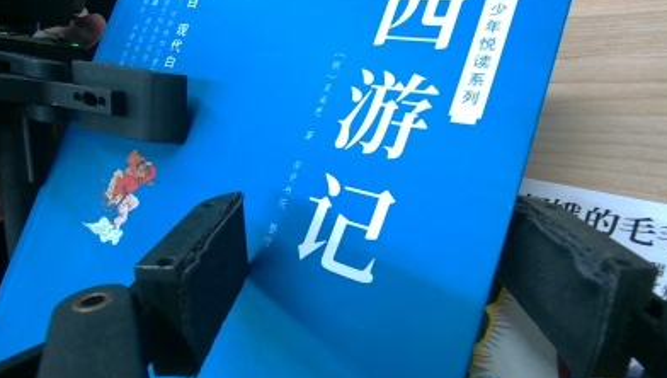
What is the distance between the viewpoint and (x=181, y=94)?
11.6 cm

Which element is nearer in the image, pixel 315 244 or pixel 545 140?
pixel 315 244

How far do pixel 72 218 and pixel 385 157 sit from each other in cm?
13.3

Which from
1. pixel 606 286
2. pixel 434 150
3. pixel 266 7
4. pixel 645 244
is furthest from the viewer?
pixel 266 7

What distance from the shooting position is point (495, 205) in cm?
7.4

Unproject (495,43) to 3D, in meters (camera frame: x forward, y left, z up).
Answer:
(0.082, -0.037, 0.033)

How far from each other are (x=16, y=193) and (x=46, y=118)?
0.234ft

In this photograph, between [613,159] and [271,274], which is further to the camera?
[613,159]

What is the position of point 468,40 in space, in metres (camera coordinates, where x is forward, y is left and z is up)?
(0.085, -0.031, 0.035)

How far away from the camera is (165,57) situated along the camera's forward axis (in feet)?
0.515

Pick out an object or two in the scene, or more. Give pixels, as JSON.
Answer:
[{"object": "thin white picture book", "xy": [613, 235]}]

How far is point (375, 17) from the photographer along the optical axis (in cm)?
9.9

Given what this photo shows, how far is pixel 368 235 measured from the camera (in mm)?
85

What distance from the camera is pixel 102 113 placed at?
121 millimetres

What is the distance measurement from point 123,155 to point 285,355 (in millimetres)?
104

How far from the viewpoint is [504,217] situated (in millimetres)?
74

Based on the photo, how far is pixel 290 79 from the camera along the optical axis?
0.352 ft

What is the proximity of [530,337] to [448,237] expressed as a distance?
0.059 meters
